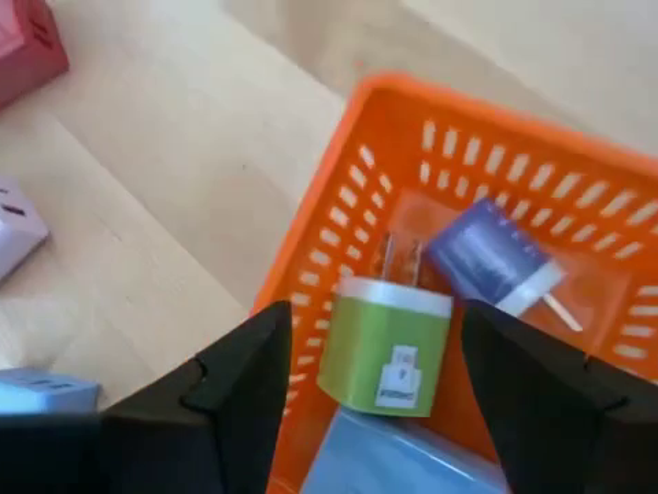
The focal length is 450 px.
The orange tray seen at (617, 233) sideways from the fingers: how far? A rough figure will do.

8 centimeters to the right

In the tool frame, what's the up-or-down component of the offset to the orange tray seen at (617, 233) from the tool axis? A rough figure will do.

1 centimeter up

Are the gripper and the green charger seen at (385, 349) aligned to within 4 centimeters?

yes

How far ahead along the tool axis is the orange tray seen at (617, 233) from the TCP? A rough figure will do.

3 centimeters

